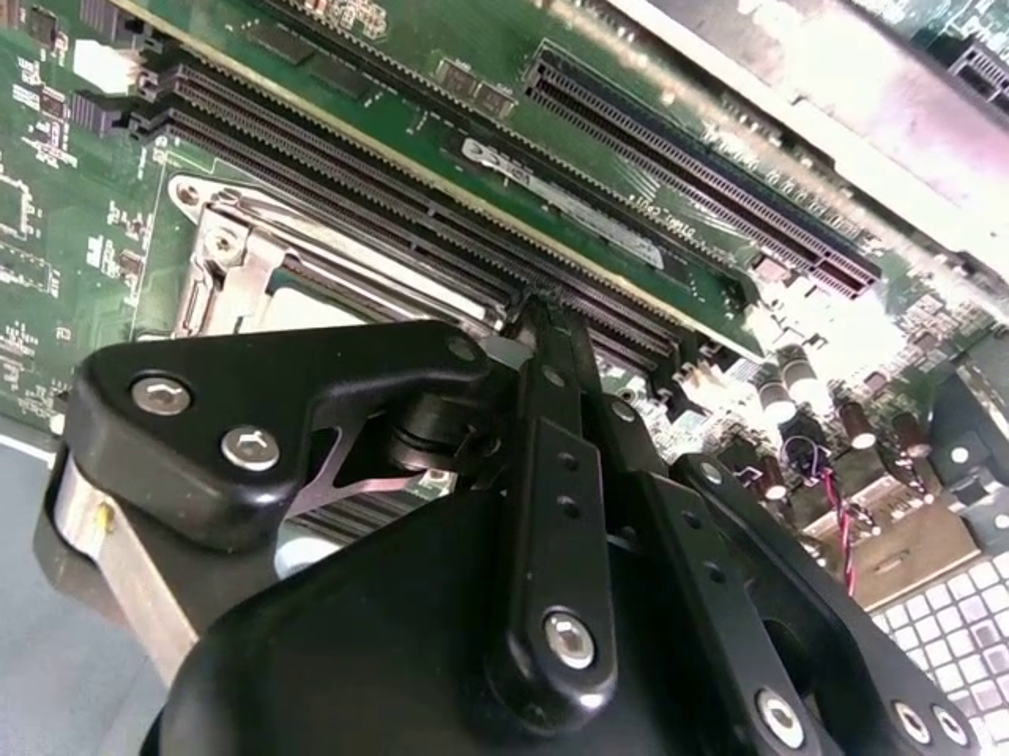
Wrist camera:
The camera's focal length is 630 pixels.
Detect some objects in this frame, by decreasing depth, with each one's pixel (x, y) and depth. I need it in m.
green motherboard: [95, 251]; 0.166 m
white grid panel: [956, 630]; 0.154 m

